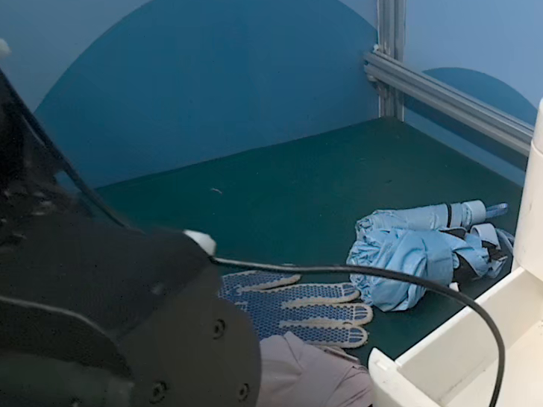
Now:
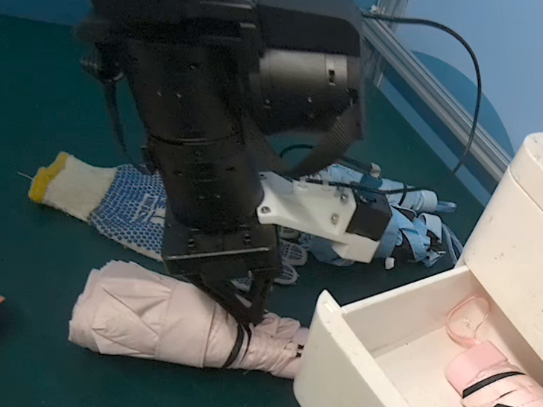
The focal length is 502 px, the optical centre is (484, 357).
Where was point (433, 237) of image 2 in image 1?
[490, 246]
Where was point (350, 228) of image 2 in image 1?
moved
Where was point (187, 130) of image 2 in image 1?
moved
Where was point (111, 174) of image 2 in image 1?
hidden
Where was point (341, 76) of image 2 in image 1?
moved
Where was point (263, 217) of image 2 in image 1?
moved
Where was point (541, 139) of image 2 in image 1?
out of view
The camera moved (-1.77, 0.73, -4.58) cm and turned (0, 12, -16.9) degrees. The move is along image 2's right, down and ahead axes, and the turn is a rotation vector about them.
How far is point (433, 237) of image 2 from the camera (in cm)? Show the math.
In image 1: (490, 246)
Lens distortion: small, but non-square pixels can throw off triangulation
Depth by eye: about 62.1 cm
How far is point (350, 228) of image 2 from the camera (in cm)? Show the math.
In image 1: it moved, so can't triangulate
Depth by eye: about 37.8 cm
